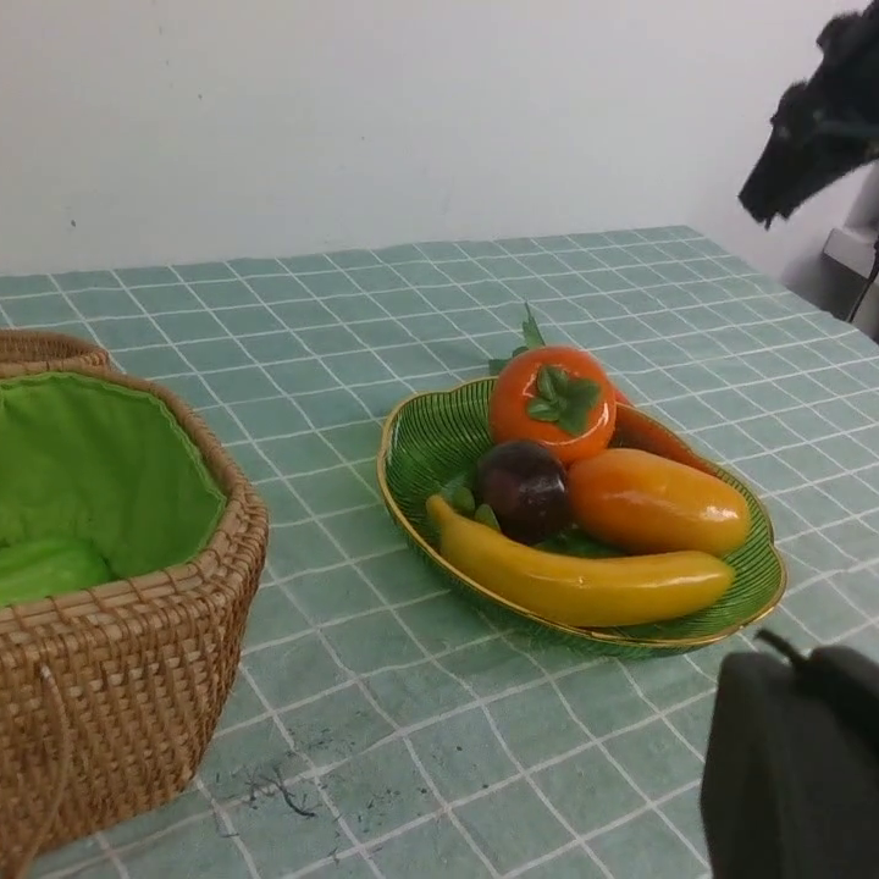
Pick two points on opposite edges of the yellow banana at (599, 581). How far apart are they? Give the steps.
True size ~ 15.7 cm
Opposite edges: (438, 546), (709, 605)
Apparent size = sqrt((709 - 438)**2 + (605 - 546)**2) = 277 px
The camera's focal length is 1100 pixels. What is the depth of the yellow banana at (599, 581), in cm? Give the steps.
Depth = focal length * true size / apparent size = 1100 * 15.7 / 277 = 62.3 cm
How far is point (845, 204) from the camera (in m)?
1.469
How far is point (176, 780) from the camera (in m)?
0.475
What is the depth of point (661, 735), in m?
0.597
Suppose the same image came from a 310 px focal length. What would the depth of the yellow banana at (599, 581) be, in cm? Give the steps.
Depth = focal length * true size / apparent size = 310 * 15.7 / 277 = 17.6 cm
